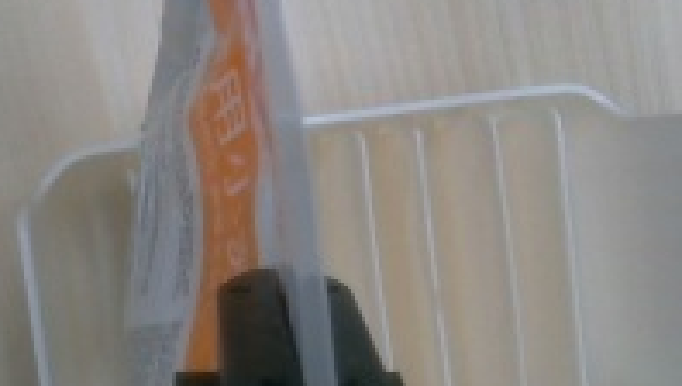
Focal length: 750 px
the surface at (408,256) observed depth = 338 millimeters
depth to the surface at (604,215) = 315 millimeters
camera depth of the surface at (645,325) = 301 millimeters
